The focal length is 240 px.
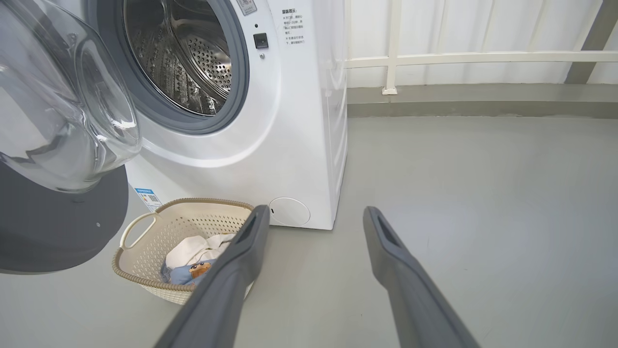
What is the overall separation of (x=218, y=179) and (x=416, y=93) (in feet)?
3.26

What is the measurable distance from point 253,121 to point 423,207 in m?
0.49

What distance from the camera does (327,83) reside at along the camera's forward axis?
41.7 centimetres

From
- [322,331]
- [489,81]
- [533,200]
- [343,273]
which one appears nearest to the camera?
[322,331]

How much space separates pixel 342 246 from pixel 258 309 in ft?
0.74

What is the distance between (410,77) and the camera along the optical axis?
116.9 centimetres

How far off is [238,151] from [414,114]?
0.88 meters

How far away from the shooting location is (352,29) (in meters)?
1.02

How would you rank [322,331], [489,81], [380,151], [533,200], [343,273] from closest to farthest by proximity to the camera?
[322,331] → [343,273] → [533,200] → [380,151] → [489,81]

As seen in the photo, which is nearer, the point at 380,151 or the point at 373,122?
the point at 380,151

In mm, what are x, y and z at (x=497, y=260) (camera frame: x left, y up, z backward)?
(-394, -182, -483)

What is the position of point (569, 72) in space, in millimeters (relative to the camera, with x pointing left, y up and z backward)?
(-1136, 439, -967)

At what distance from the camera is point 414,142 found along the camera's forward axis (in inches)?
35.85

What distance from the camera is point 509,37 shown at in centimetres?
90.9

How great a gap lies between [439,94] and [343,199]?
0.77m

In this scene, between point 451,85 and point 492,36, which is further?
point 451,85

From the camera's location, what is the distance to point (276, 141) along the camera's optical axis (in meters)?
0.47

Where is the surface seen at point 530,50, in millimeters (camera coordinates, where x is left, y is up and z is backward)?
(-875, 484, -893)

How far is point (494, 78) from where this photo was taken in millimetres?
1079

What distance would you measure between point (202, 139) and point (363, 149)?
1.947 feet

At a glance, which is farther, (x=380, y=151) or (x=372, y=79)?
(x=372, y=79)

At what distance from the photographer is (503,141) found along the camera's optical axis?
83.5cm

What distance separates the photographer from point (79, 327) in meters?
0.48
